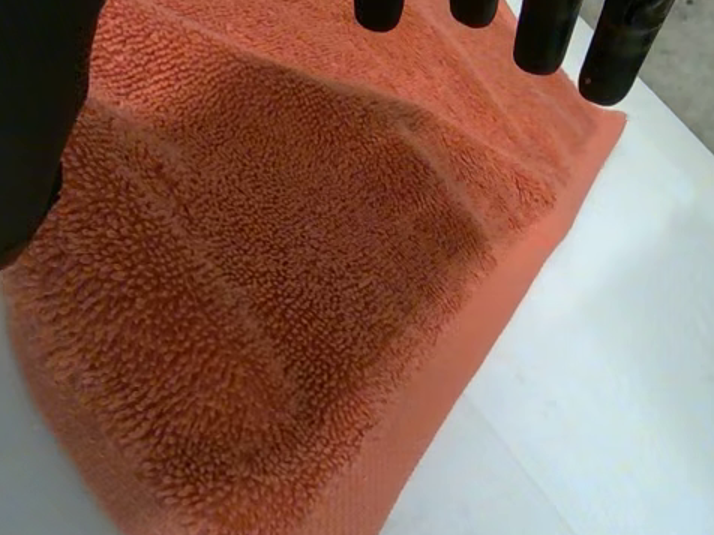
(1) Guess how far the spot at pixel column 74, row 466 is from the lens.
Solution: roughly 106 mm
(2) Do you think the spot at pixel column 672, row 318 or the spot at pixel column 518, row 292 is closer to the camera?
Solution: the spot at pixel column 518, row 292
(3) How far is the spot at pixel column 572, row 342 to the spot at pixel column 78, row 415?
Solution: roughly 171 mm
